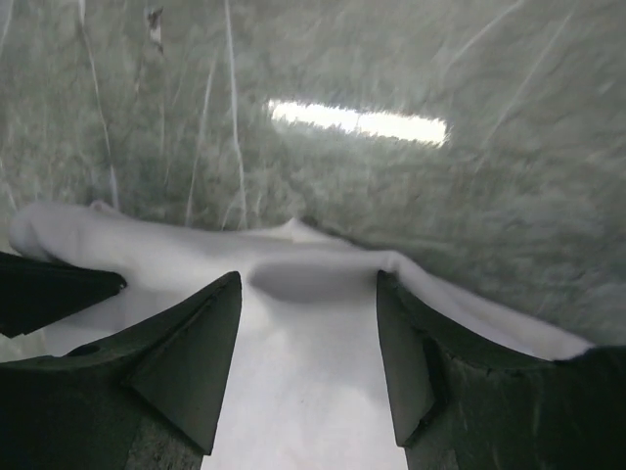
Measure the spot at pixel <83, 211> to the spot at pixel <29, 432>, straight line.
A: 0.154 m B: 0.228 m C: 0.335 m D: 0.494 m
B
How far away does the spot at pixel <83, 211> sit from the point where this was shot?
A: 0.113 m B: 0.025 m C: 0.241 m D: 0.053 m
C
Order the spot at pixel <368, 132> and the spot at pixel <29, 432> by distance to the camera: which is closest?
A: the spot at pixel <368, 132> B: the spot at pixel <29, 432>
B
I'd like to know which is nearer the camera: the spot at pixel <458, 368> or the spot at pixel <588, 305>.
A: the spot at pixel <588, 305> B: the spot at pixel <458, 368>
B
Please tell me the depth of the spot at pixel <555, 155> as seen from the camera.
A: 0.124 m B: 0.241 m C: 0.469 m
A
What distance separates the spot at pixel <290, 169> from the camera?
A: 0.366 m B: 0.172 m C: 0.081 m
B
